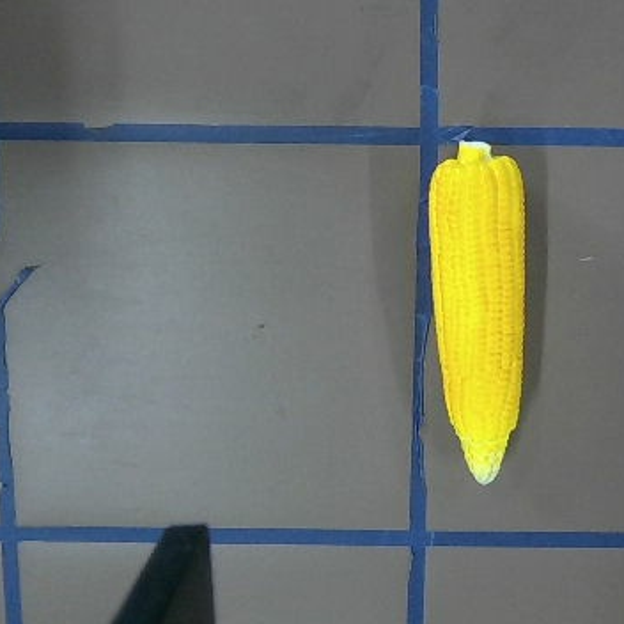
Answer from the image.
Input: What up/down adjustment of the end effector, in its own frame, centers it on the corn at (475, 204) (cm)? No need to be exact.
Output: It's 5cm up in the gripper's frame.
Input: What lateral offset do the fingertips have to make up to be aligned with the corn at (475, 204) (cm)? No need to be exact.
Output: 3cm right, roughly.
